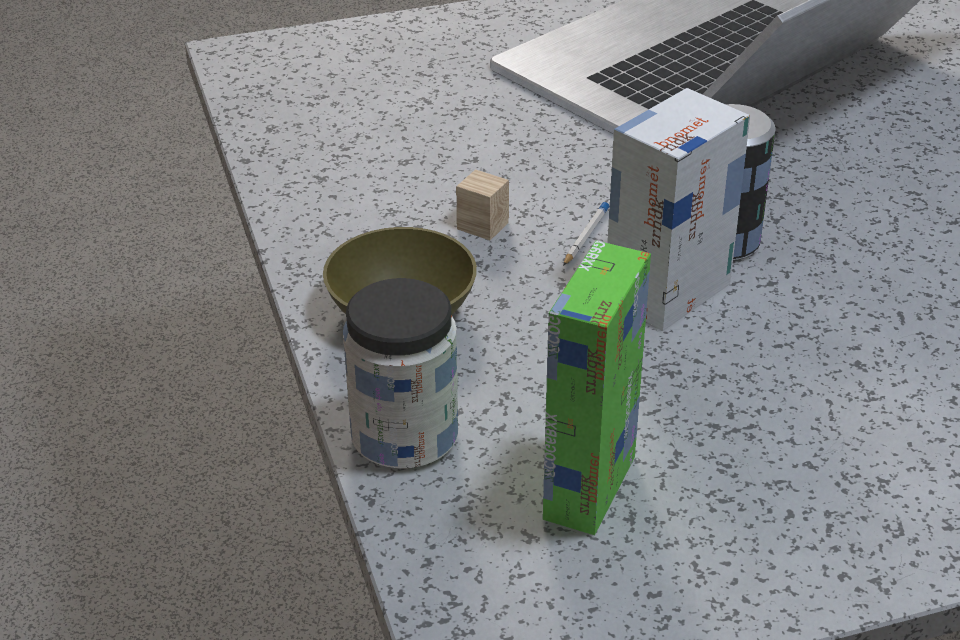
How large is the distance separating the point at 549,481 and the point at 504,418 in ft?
0.39

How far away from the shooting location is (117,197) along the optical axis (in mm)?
2646

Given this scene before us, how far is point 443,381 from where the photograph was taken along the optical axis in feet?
3.48

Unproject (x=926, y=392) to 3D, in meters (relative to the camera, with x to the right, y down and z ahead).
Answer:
(0.345, 0.056, 1.163)

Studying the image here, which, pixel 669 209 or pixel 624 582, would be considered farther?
pixel 669 209

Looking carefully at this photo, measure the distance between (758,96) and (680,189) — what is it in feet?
1.26

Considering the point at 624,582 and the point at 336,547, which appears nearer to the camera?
the point at 624,582

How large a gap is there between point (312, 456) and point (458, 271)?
924mm

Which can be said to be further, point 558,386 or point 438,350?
point 438,350

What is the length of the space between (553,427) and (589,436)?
0.03 metres

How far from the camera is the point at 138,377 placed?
2.26 meters

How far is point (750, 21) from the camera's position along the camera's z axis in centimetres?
163.2

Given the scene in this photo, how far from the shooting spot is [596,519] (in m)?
1.04

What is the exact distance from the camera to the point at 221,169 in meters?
2.72

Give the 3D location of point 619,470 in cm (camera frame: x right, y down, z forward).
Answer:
(9.9, 10.7, 106.7)

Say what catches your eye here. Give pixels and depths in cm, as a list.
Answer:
- block (482, 204): 130.9 cm
- box (679, 198): 115.0 cm

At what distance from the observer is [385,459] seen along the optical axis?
42.82 inches

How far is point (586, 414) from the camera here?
981 millimetres
